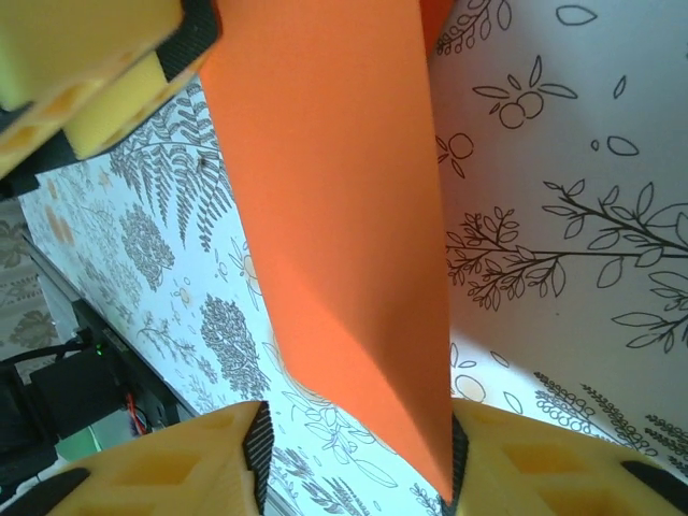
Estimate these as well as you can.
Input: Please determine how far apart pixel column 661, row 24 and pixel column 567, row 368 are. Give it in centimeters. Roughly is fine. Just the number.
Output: 7
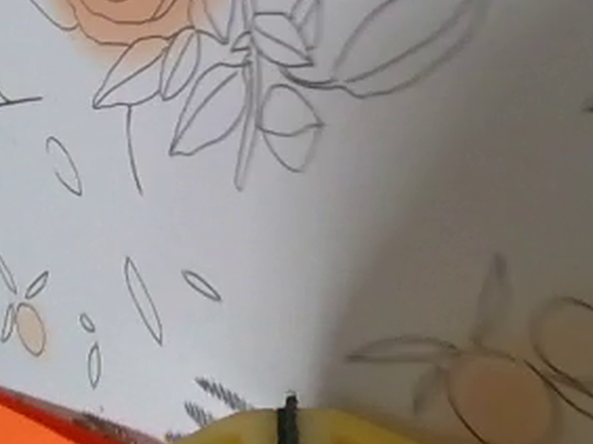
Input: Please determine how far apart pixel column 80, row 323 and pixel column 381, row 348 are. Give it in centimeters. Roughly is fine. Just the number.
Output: 6
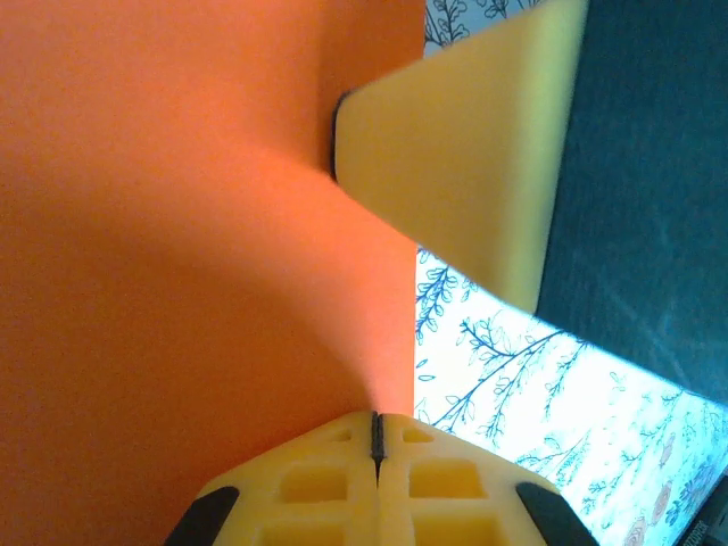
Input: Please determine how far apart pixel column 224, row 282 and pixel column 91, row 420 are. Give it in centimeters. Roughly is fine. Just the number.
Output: 3
